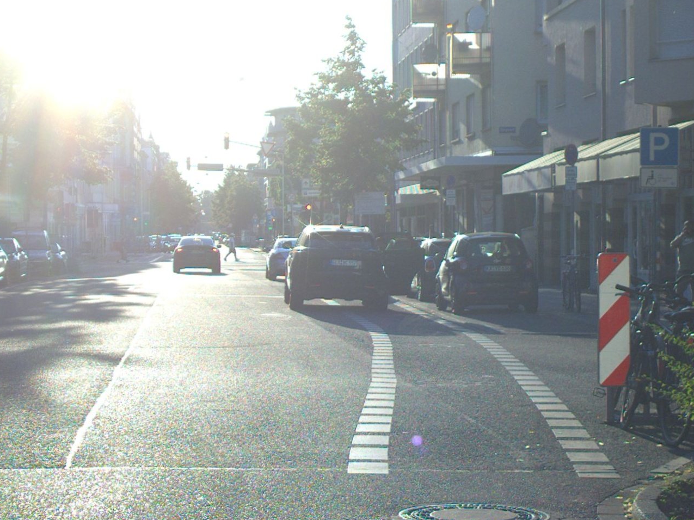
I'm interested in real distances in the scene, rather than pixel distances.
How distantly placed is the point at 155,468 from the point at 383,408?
444 cm

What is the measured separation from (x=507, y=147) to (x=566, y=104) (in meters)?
10.8

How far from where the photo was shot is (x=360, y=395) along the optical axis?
16964 mm

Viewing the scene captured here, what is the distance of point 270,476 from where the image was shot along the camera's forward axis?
11.3 meters

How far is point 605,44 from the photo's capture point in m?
46.9

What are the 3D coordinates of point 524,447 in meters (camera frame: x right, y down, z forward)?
(1.24, 1.31, 13.14)

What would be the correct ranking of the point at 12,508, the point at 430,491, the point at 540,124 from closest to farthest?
the point at 12,508
the point at 430,491
the point at 540,124

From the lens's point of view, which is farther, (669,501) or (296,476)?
(296,476)

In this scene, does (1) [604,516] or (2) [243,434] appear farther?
(2) [243,434]

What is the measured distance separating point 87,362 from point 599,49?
28.4 m

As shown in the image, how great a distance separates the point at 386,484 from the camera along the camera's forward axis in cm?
1111

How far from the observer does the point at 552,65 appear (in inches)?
2421

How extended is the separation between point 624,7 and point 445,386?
27.0 m

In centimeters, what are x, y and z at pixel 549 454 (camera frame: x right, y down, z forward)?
(137, 131, 1272)

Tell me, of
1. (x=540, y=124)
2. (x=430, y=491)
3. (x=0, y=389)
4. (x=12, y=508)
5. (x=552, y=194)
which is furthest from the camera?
(x=540, y=124)

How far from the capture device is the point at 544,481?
37.4 feet

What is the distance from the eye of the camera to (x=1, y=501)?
1021 cm

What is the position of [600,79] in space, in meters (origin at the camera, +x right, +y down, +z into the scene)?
(6.37, -4.50, 47.00)

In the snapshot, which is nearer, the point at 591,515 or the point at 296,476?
the point at 591,515

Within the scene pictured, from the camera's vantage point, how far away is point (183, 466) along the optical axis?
1163 cm

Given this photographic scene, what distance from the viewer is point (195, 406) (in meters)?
15.6

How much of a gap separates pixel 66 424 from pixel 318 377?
5.81 meters

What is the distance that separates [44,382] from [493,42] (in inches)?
1787
